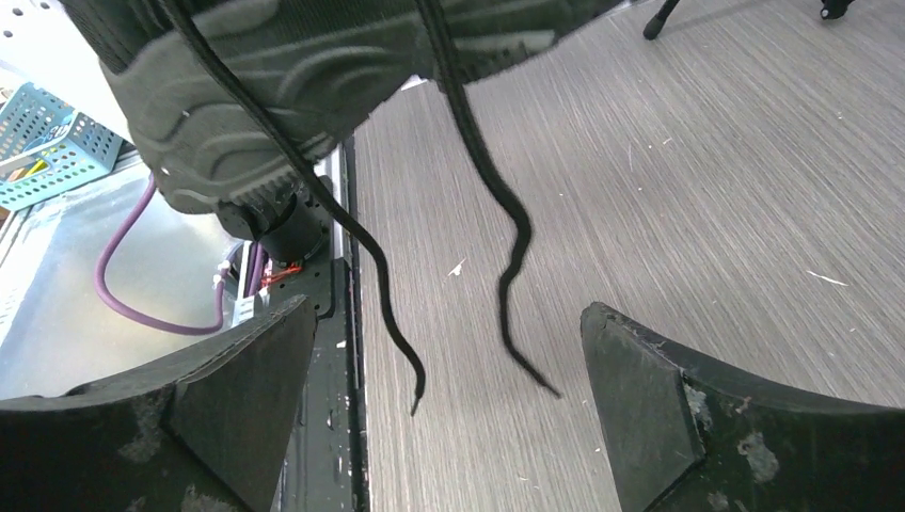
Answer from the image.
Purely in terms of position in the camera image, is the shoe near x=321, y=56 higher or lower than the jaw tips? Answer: higher
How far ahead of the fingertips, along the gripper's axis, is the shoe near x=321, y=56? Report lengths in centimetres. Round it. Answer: 3 centimetres
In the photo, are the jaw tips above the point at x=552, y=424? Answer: yes
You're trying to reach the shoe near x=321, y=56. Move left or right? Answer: left
